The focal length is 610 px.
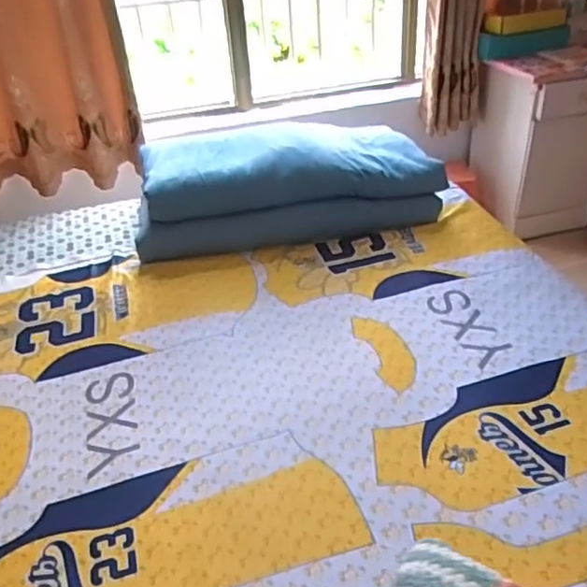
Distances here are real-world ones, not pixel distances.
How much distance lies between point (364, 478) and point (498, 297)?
0.627 metres

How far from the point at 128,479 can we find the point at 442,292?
81.8cm

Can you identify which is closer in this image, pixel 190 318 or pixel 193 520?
pixel 193 520

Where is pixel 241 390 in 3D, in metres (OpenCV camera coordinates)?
(-0.102, 0.191, 1.195)

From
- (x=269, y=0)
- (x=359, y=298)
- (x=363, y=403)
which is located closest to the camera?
(x=363, y=403)

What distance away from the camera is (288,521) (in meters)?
0.939

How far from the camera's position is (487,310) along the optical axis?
4.508ft

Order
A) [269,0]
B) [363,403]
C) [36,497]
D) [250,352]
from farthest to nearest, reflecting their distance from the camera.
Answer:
[269,0] → [250,352] → [363,403] → [36,497]

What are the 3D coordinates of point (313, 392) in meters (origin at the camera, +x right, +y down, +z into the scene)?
(0.039, 0.192, 1.178)

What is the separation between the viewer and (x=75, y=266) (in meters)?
1.640

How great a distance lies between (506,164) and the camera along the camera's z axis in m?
2.747

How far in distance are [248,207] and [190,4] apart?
4.846ft

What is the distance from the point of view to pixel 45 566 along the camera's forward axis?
0.896 meters

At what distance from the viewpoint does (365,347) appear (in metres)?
1.278

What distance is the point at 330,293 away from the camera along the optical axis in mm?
1452

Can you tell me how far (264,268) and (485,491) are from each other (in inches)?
31.81

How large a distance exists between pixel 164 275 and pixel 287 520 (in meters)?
0.799

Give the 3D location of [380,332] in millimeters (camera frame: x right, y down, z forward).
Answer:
(188, 84, 1305)

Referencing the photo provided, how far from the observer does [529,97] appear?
2517 mm

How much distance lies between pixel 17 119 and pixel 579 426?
6.972 ft

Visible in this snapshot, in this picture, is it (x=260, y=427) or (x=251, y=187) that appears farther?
(x=251, y=187)

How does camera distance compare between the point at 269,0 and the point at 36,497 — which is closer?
the point at 36,497

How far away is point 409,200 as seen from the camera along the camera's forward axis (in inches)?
66.94
